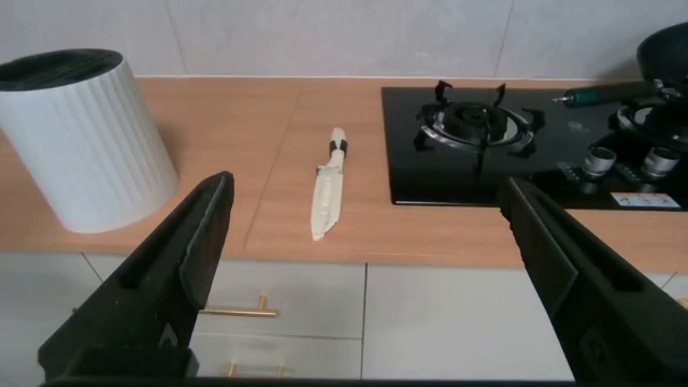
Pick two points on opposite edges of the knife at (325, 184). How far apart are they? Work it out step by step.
Real size ≈ 3.7 cm
Endpoints: (315, 183), (342, 186)
Size in pixels = √((342 − 315)² + (186 − 183)²) = 27 px
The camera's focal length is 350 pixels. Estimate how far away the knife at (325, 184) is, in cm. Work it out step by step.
Distance from the camera = focal length × real size / size in pixels = 350 × 3.7 / 27 = 48.0 cm
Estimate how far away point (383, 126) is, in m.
0.622
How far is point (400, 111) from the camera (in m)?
0.659
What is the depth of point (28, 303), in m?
0.527
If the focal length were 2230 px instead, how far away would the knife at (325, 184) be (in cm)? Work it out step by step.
Distance from the camera = focal length × real size / size in pixels = 2230 × 3.7 / 27 = 305.6 cm
